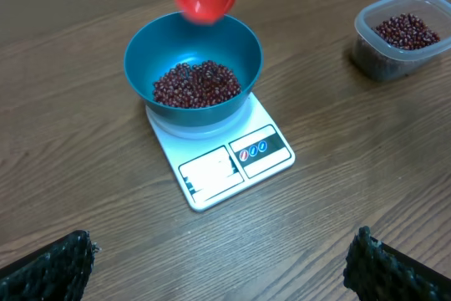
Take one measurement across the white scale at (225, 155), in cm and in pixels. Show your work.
Real size ≈ 15.1 cm
Edge pixels: (168, 162), (266, 113)
Size in pixels = √((266 − 168)² + (162 − 113)²) = 110 px
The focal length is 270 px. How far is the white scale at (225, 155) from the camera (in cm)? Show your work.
Depth = focal length × real size / size in pixels = 270 × 15.1 / 110 = 37.1 cm
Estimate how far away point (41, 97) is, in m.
0.43
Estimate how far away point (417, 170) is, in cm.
36.8
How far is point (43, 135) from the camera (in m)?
0.39
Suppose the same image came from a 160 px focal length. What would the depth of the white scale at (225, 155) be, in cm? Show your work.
Depth = focal length × real size / size in pixels = 160 × 15.1 / 110 = 22.0 cm
